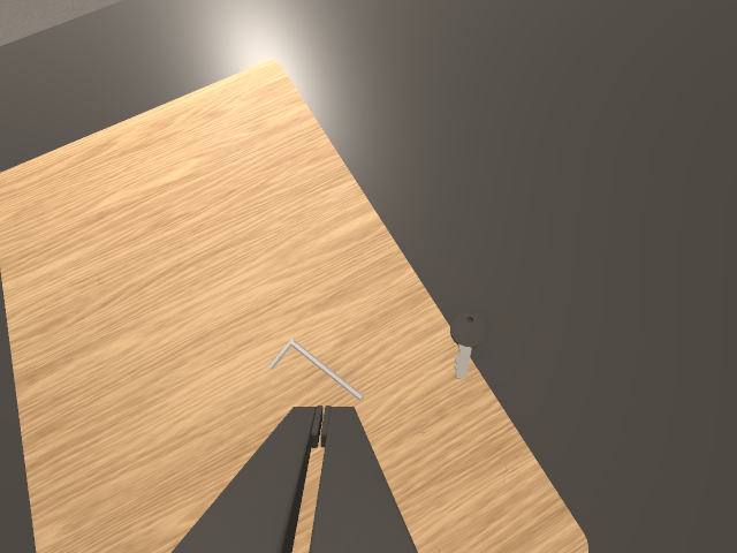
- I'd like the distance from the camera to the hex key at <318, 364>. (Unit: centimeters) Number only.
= 22.5
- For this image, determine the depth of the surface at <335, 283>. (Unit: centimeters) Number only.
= 24.9
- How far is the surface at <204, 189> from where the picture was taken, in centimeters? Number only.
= 28.7
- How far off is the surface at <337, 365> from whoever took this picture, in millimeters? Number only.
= 228
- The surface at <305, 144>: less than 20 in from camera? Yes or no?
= Yes
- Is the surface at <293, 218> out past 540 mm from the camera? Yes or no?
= No
